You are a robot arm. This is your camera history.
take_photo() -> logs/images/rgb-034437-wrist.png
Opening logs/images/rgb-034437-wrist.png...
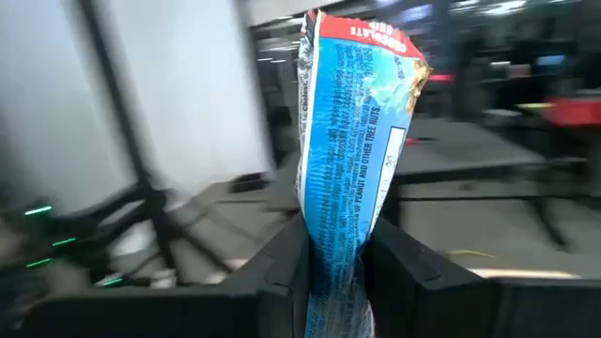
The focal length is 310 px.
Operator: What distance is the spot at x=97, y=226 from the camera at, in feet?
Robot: about 2.3 ft
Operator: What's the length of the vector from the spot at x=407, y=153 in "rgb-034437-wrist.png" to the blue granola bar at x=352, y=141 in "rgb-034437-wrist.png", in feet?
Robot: about 3.4 ft
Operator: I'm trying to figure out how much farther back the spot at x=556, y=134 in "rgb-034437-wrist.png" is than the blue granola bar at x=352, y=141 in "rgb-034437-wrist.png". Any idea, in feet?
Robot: about 7.3 ft
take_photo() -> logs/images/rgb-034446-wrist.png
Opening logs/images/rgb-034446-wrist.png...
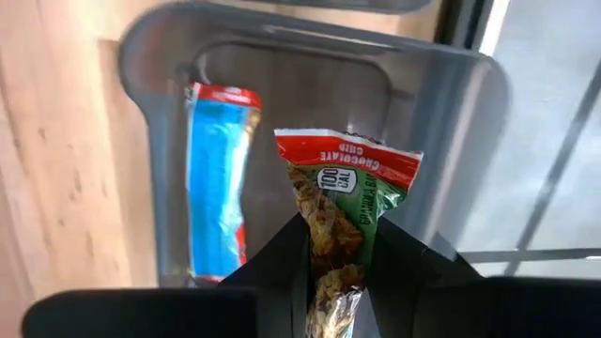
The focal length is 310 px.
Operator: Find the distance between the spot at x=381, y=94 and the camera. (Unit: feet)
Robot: about 0.6 ft
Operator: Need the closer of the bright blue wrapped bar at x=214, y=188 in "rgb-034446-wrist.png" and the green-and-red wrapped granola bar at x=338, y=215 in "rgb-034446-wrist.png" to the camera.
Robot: the green-and-red wrapped granola bar
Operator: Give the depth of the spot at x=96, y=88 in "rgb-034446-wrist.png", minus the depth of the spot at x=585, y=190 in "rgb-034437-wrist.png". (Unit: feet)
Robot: -7.6 ft
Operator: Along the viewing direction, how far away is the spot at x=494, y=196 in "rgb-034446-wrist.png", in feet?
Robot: about 0.8 ft
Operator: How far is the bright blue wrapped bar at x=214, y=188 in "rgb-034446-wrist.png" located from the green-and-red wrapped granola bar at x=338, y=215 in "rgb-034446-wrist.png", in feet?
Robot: about 0.3 ft
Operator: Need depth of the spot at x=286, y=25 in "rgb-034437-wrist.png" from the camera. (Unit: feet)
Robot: about 10.1 ft
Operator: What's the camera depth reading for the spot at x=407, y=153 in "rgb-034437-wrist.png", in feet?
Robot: about 3.4 ft
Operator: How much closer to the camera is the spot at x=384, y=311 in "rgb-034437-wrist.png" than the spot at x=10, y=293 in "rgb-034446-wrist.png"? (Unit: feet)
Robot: 0.4 ft
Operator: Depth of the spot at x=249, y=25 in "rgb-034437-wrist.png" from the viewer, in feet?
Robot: about 9.6 ft
